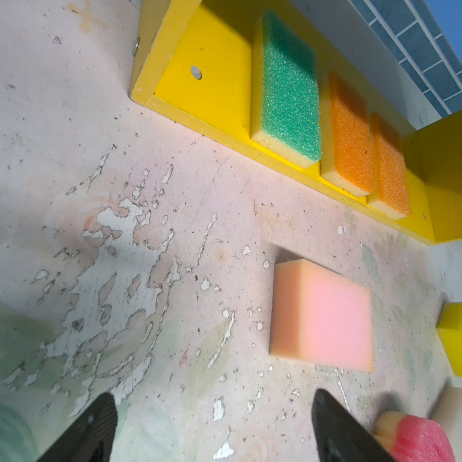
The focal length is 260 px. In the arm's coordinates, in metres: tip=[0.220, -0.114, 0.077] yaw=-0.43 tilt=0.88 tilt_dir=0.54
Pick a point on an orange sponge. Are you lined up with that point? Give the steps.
Orange sponge: pixel (389, 198)
Where the gripper would land if it went straight down: (139, 371)
Offset right in the image ≈ 0.276 m
Offset up in the image ≈ 0.154 m
Image right, in the arm's axes = (cos(yaw), sin(yaw)) = (cos(-0.43), sin(-0.43)) = (0.909, -0.417)
Image up, in the arm's axes = (-sin(yaw), cos(yaw)) = (0.417, 0.909)
Move = offset right × image right + offset up × image up = 0.276 × (0.909, -0.417) + 0.154 × (0.417, 0.909) = (0.315, 0.025) m
Target = tip + move = (0.220, -0.114) + (0.315, 0.025) = (0.535, -0.089) m
Distance to move = √(0.315² + 0.025²) = 0.316 m
Lined up (within 0.02 m)? 0.316 ≥ 0.02, so no
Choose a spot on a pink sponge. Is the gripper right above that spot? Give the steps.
Pink sponge: pixel (412, 437)
Where the gripper would land if it went straight down: (139, 371)
Offset right in the image ≈ 0.253 m
Offset up in the image ≈ -0.075 m
Image right, in the arm's axes = (cos(yaw), sin(yaw)) = (cos(-0.43), sin(-0.43)) = (0.909, -0.417)
Image up, in the arm's axes = (-sin(yaw), cos(yaw)) = (0.417, 0.909)
Move = offset right × image right + offset up × image up = 0.253 × (0.909, -0.417) + (-0.075) × (0.417, 0.909) = (0.199, -0.174) m
Target = tip + move = (0.220, -0.114) + (0.199, -0.174) = (0.419, -0.288) m
Distance to move = √(0.199² + (-0.174)²) = 0.264 m
Lined up (within 0.02 m)? 0.264 ≥ 0.02, so no
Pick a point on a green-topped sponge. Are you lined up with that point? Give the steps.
Green-topped sponge: pixel (284, 129)
Where the gripper would land if it went straight down: (139, 371)
Offset right in the image ≈ 0.097 m
Offset up in the image ≈ 0.168 m
Image right, in the arm's axes = (cos(yaw), sin(yaw)) = (cos(-0.43), sin(-0.43)) = (0.909, -0.417)
Image up, in the arm's axes = (-sin(yaw), cos(yaw)) = (0.417, 0.909)
Move = offset right × image right + offset up × image up = 0.097 × (0.909, -0.417) + 0.168 × (0.417, 0.909) = (0.158, 0.112) m
Target = tip + move = (0.220, -0.114) + (0.158, 0.112) = (0.378, -0.002) m
Distance to move = √(0.158² + 0.112²) = 0.194 m
Lined up (within 0.02 m)? 0.194 ≥ 0.02, so no
